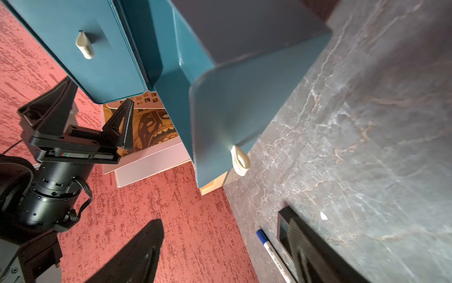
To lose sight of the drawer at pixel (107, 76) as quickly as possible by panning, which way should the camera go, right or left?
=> right
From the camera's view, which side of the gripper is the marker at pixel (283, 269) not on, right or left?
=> left
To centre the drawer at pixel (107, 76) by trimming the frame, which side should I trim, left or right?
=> right
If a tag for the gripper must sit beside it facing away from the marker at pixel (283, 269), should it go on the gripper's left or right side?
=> left
